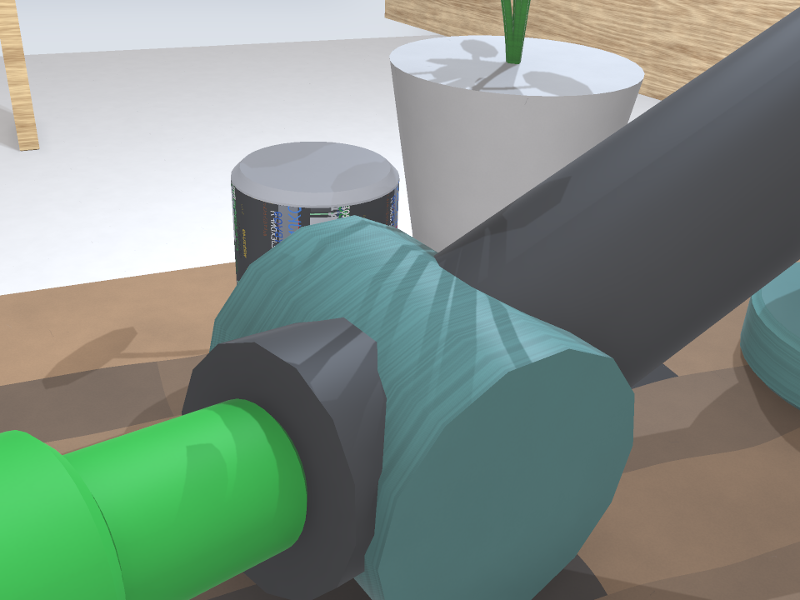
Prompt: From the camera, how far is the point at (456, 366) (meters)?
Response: Maybe 0.25m.

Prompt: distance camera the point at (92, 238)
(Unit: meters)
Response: I'd estimate 2.36m.

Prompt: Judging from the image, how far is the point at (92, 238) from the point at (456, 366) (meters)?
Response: Estimated: 2.29m.

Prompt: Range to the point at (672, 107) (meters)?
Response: I'd estimate 0.32m.

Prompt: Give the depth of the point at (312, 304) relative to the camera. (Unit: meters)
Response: Roughly 0.29m.

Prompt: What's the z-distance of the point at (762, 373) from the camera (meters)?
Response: Depth: 0.44m.

